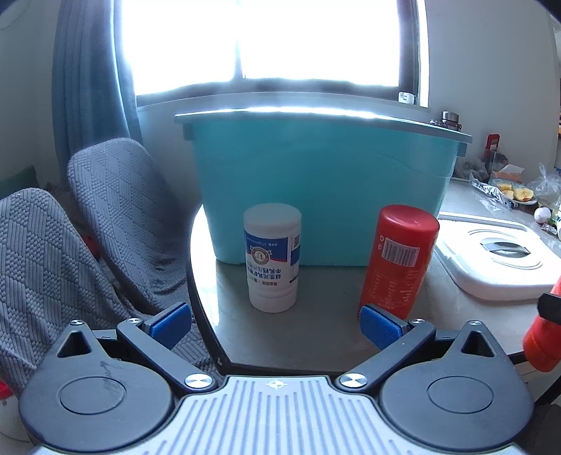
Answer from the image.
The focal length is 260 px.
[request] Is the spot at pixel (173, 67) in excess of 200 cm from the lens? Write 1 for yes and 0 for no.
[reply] 0
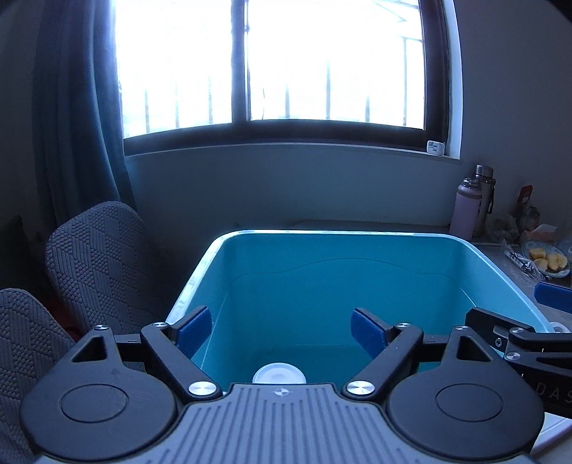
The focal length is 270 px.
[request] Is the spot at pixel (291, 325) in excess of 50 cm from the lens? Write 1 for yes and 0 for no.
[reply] 0
